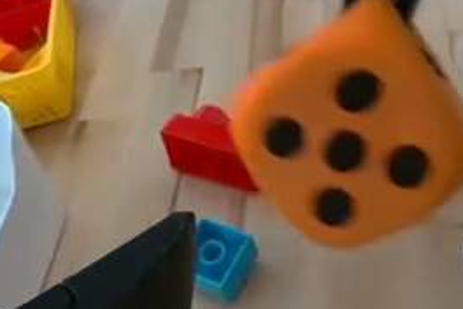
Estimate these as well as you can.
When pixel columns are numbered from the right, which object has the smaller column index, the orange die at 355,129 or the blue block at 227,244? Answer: The orange die
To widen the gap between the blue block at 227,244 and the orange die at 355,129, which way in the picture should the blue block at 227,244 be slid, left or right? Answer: Left
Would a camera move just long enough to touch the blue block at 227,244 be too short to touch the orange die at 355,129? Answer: No
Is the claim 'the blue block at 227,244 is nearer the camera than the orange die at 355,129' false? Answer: Yes
